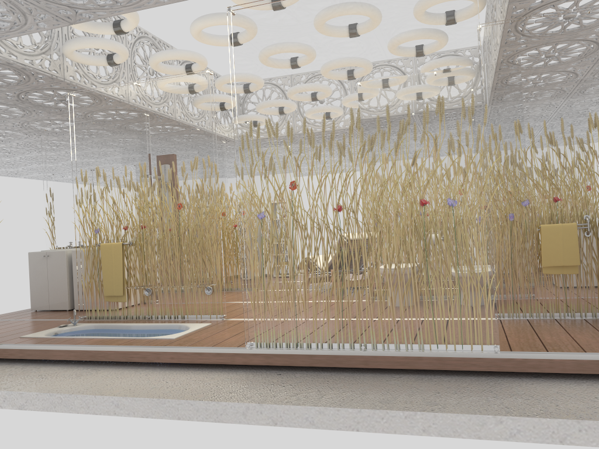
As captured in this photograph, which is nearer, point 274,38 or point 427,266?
point 427,266

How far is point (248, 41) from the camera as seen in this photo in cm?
390

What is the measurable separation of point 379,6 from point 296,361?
2.59 metres

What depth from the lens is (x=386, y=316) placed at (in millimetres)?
3592

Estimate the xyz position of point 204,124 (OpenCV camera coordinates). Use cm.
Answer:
(-99, -105, 541)

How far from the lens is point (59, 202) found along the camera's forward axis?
7496 mm

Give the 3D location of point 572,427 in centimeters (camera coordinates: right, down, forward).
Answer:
(139, 103, 263)

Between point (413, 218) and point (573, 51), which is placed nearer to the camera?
point (413, 218)

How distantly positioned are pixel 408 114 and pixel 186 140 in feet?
8.98

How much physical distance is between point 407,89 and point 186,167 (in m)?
2.75

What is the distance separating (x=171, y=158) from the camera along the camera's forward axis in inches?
218

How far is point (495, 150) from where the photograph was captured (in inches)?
179

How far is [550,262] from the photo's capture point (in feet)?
14.1

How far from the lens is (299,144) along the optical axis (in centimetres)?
378

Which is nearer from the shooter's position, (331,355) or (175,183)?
(331,355)

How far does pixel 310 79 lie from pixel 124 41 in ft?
15.0

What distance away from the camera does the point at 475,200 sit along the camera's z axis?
341 cm

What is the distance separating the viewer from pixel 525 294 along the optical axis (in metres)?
4.47

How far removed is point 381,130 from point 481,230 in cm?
95

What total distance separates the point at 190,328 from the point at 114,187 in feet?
6.26

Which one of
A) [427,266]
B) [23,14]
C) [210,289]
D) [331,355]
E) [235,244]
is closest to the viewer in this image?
[427,266]

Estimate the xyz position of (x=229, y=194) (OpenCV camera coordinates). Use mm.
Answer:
(-1086, -459, 8062)

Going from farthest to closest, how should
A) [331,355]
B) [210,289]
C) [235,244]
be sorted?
1. [235,244]
2. [210,289]
3. [331,355]
